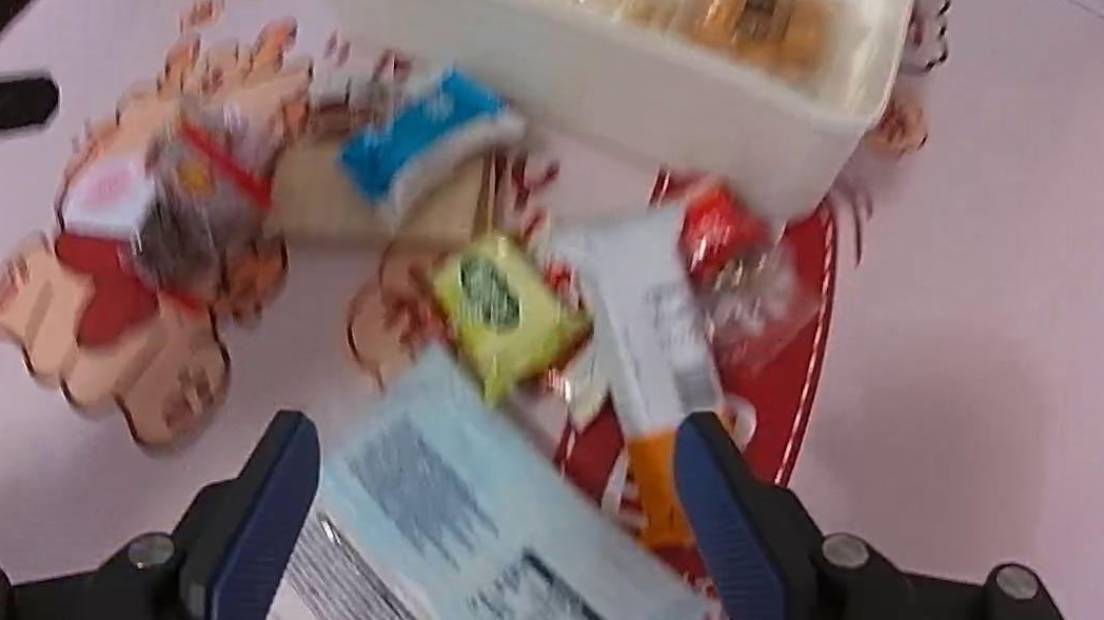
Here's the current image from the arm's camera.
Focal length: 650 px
Input: Kindly provide the distance between the pale blue packet at [543, 598] and the white divided bin at [636, 90]. No need to be exact. Spell it out.
Output: eight inches
Input: is the yellow-green packet at [513, 327] over 2 inches wide
Output: no
Input: How far from the camera would you say the pale blue packet at [543, 598] is? No need to be exact. Spell it out.
Output: eight inches
